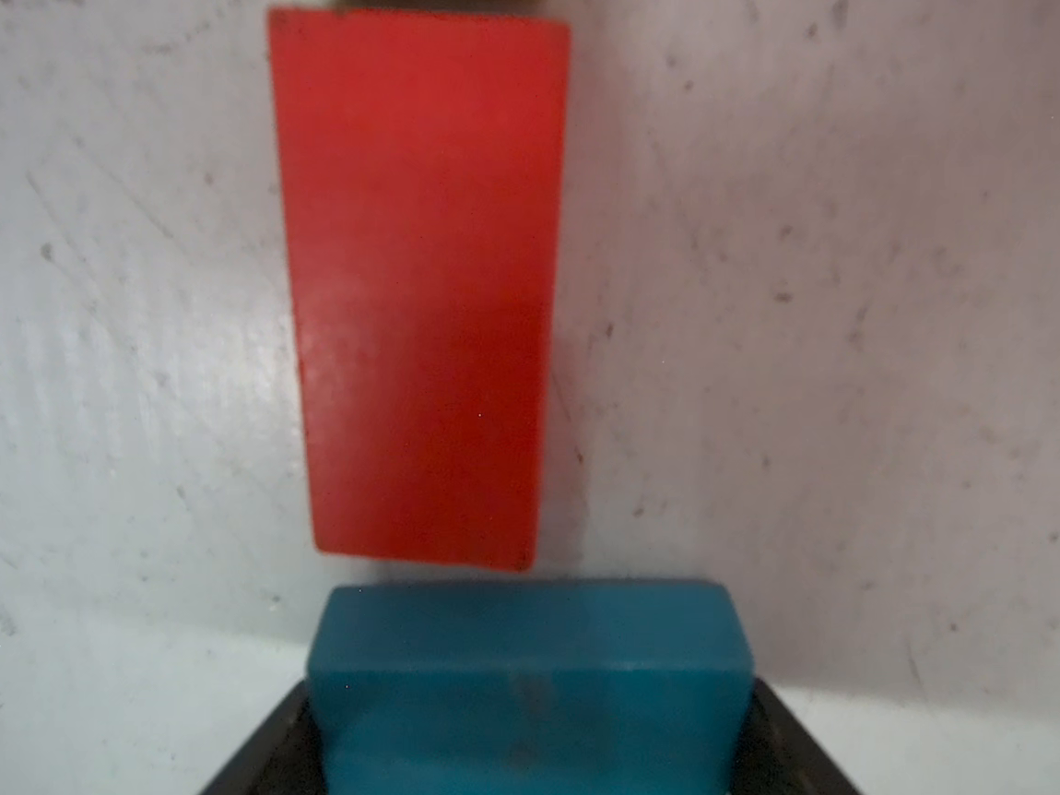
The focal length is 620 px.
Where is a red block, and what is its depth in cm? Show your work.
Pixel: (421, 103)
Opposite edges: (392, 558), (419, 13)
Apparent size = √((419 - 392)² + (558 - 13)²) = 546 px
Actual size ≈ 6.1 cm
Distance from the camera = focal length × actual size / apparent size = 620 × 6.1 / 546 = 6.9 cm
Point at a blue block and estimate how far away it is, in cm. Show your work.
Pixel: (495, 695)
Opposite edges: (310, 698), (751, 692)
Apparent size = √((751 - 310)² + (698 - 692)²) = 441 px
Actual size ≈ 5.9 cm
Distance from the camera = focal length × actual size / apparent size = 620 × 5.9 / 441 = 8.3 cm
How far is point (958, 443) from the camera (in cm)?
8.7
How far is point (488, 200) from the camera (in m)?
0.066
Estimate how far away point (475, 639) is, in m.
0.086
